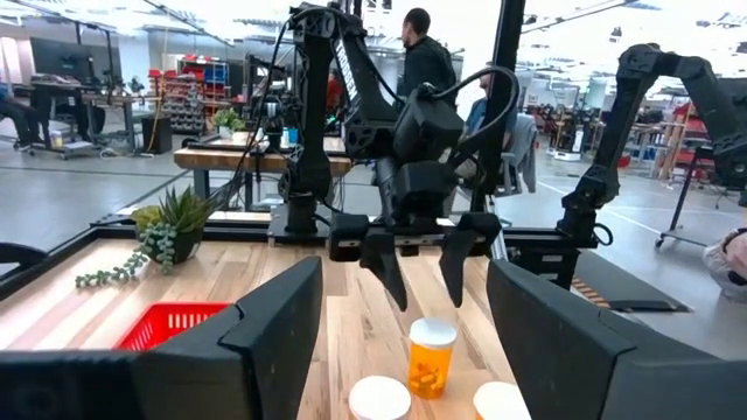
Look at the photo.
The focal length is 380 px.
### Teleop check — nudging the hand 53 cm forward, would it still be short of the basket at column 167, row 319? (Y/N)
N.

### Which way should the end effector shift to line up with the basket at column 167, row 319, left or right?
Going by the photo, left.

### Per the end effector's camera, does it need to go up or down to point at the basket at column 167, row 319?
Down.

